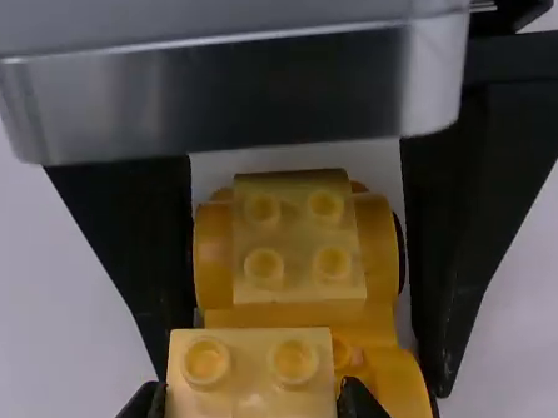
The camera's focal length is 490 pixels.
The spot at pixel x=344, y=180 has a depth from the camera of 13.4 centimetres.
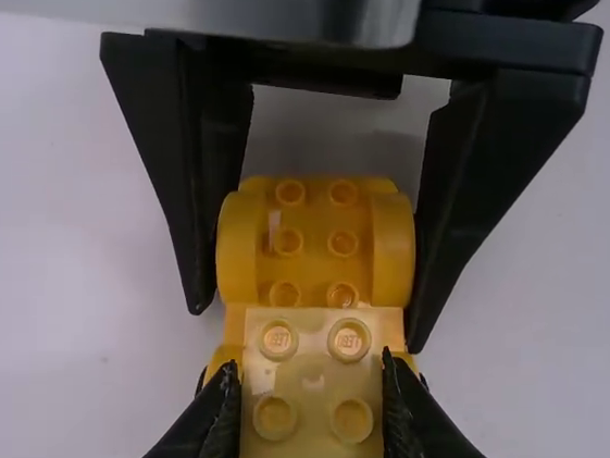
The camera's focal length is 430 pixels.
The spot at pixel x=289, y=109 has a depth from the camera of 17.1 centimetres.
